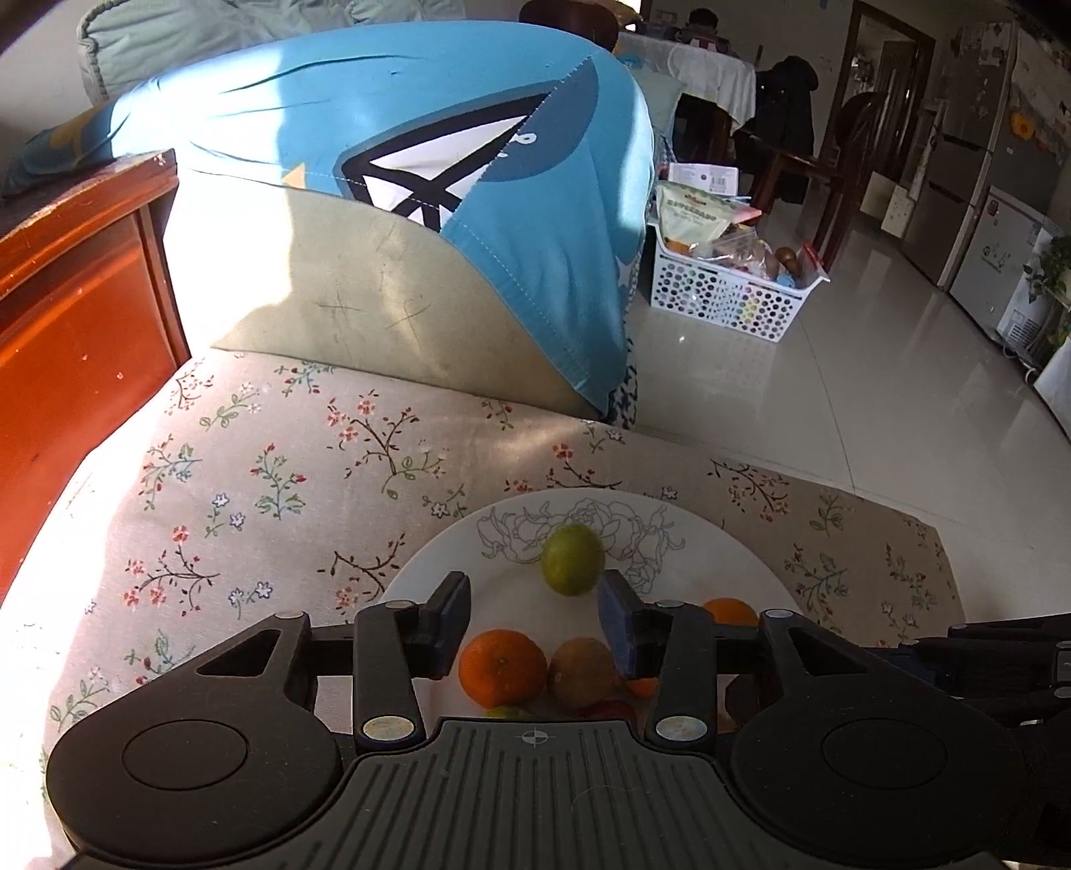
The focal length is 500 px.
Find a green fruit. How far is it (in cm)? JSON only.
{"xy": [574, 557], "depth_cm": 20.9}
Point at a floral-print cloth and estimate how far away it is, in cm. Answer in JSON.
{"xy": [269, 484], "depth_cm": 24.1}
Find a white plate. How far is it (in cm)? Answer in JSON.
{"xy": [671, 554], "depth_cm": 23.2}
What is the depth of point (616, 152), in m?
0.197
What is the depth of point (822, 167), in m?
1.393
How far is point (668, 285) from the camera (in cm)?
107.1
